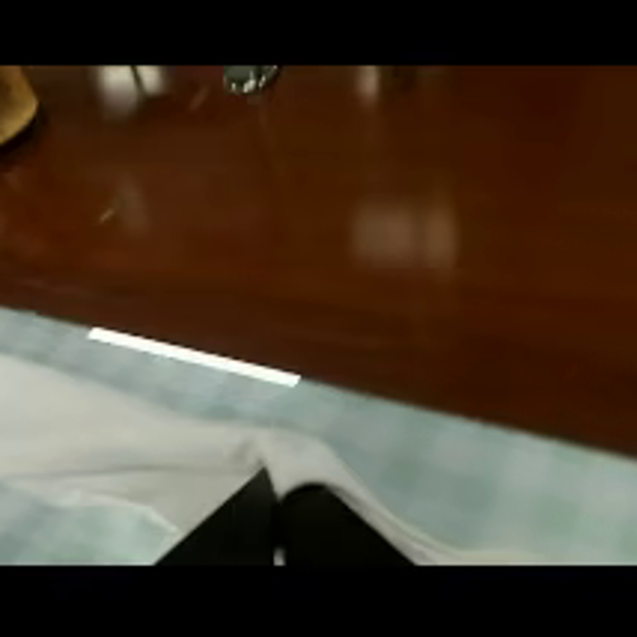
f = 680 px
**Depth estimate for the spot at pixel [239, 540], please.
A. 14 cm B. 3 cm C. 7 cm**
A

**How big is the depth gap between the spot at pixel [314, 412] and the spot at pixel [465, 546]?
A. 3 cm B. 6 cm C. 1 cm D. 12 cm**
D

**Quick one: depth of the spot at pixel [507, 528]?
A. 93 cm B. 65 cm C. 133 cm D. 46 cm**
B

